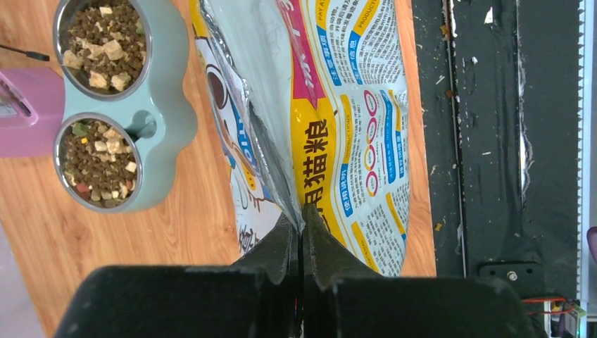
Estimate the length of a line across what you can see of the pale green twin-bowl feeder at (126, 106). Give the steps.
Real span ≈ 15.5 cm
Opposite edges: (65, 106), (191, 106)
Apparent span = 191 - 65 = 126 px
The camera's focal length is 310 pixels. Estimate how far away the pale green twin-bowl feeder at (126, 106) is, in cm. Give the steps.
Distance = focal length * real span / apparent span = 310 * 15.5 / 126 = 38.1 cm
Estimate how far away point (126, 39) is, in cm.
36.1
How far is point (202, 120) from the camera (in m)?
0.408
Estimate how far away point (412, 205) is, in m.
0.376
